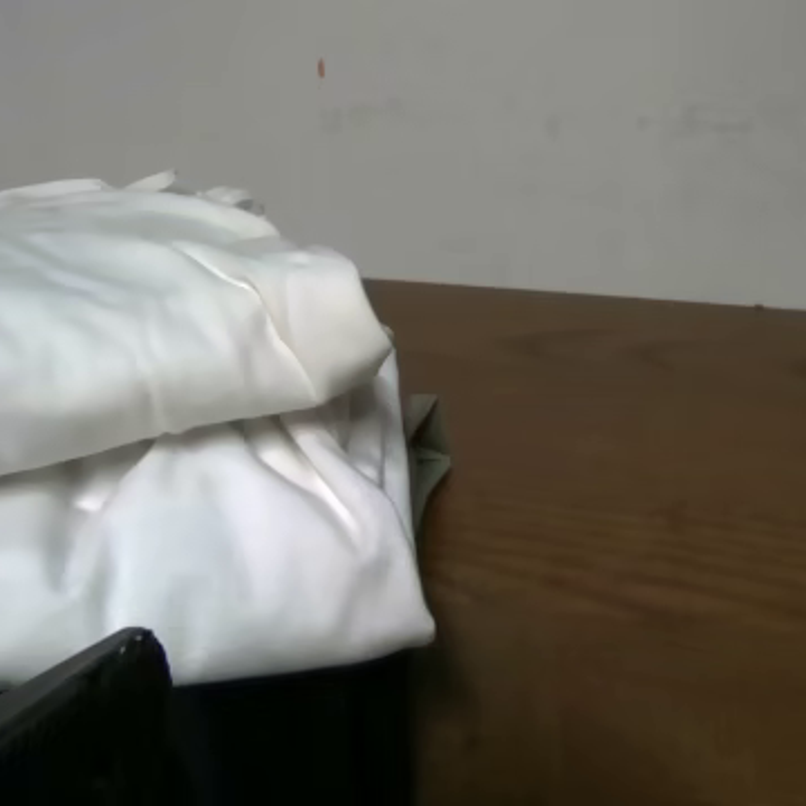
distance from fingertips to the white garment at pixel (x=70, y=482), in meters?
0.144

